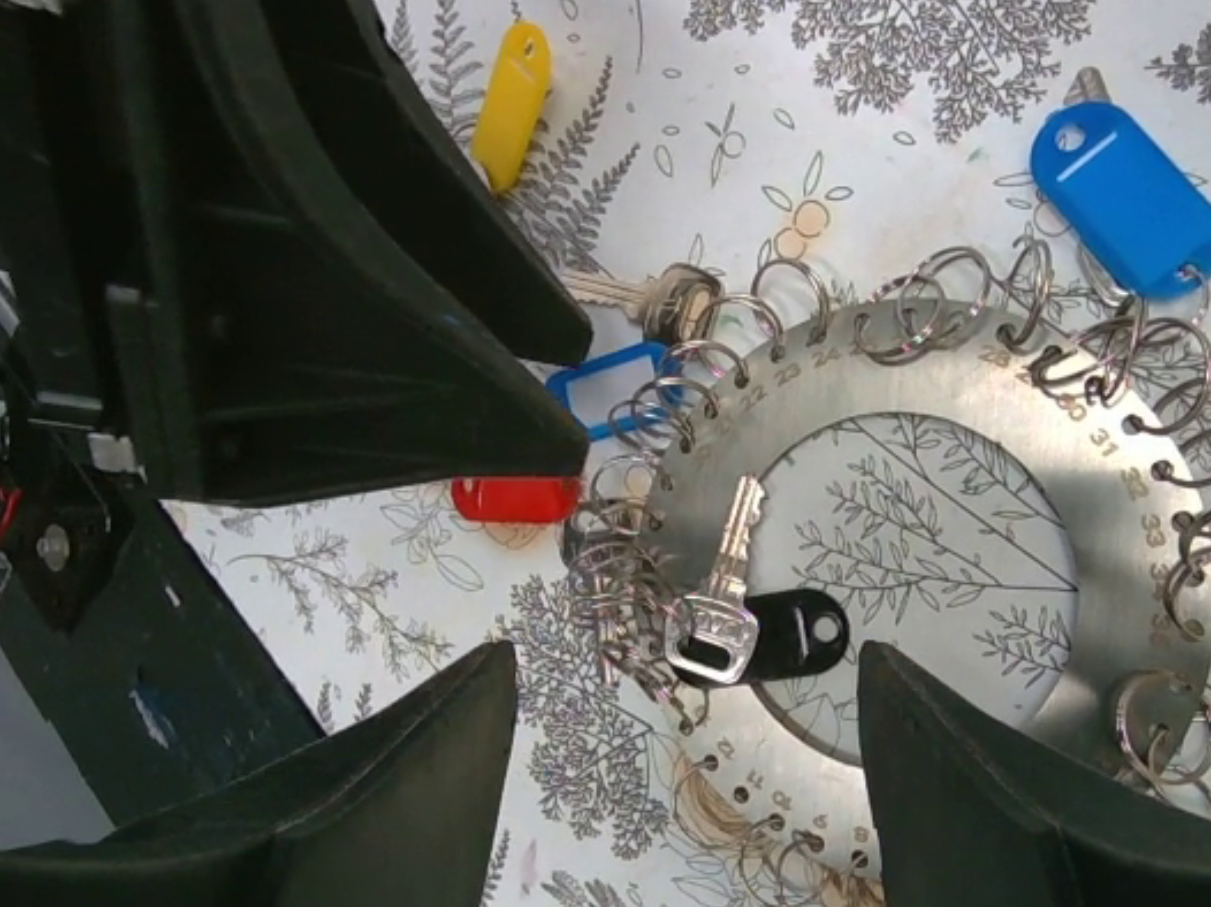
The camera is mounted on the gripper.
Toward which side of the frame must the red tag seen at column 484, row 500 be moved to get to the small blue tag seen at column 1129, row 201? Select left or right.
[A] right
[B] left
[A] right
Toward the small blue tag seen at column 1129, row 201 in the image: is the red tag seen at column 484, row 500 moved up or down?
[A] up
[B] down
[A] up
